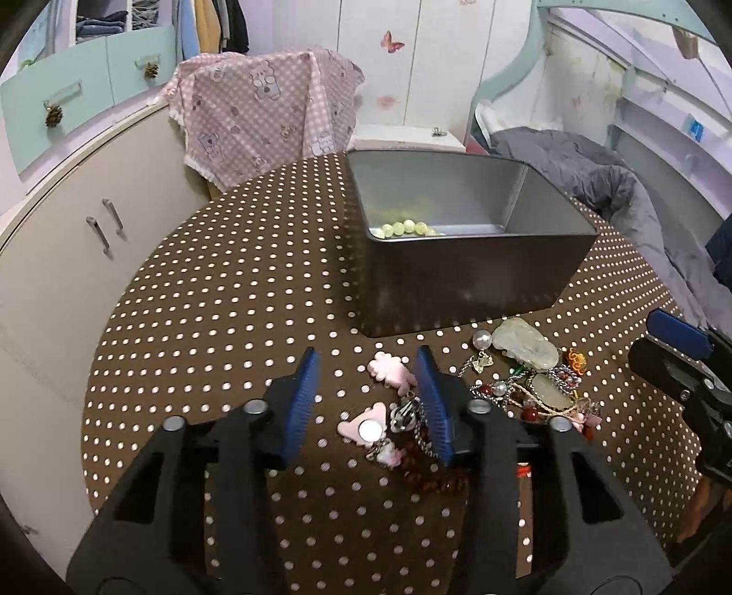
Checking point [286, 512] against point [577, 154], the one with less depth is point [286, 512].
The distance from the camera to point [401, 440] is eleven centimetres.
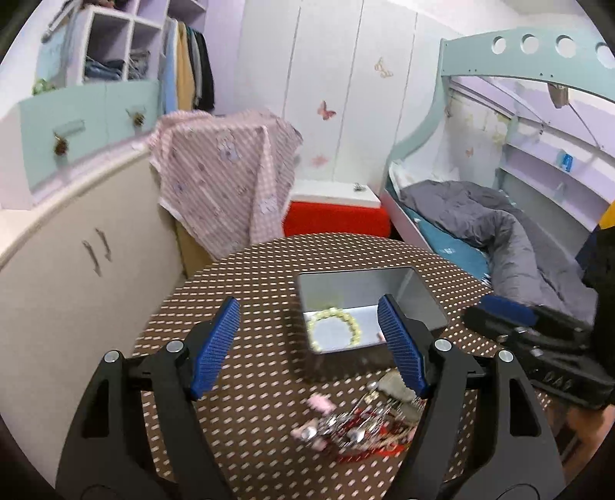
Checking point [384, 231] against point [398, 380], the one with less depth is point [398, 380].
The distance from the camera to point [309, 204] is one hundred thirty-seven centimetres.
